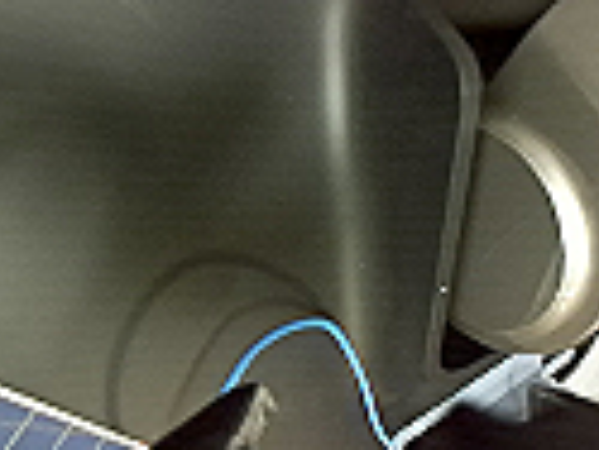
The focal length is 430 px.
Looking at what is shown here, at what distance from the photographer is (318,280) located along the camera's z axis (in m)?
0.203

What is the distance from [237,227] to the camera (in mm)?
174

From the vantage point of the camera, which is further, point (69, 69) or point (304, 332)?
point (304, 332)

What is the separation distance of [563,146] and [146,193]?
5.87 inches

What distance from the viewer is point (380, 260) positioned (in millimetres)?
204

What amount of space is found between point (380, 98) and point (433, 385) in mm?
197

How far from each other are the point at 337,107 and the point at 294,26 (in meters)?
0.036

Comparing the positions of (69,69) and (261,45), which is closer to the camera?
(69,69)

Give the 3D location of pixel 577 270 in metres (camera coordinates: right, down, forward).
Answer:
(0.102, 0.017, 0.153)

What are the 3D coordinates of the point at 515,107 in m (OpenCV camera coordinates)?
(0.082, -0.045, 0.161)

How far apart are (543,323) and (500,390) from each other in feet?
0.590

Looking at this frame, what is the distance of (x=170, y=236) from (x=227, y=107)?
5.2cm

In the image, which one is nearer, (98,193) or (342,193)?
(98,193)

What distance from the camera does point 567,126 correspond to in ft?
0.485

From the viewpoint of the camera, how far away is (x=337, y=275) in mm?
206

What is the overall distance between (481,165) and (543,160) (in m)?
0.024

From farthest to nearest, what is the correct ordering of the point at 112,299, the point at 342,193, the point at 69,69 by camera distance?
the point at 342,193, the point at 112,299, the point at 69,69

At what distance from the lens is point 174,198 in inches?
6.23

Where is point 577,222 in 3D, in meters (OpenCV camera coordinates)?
(0.099, -0.001, 0.149)

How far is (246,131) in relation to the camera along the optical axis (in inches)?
6.49

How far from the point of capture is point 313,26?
16.5cm

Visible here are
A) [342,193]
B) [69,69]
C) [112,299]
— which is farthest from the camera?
[342,193]

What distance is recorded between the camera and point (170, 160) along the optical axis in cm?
15.4
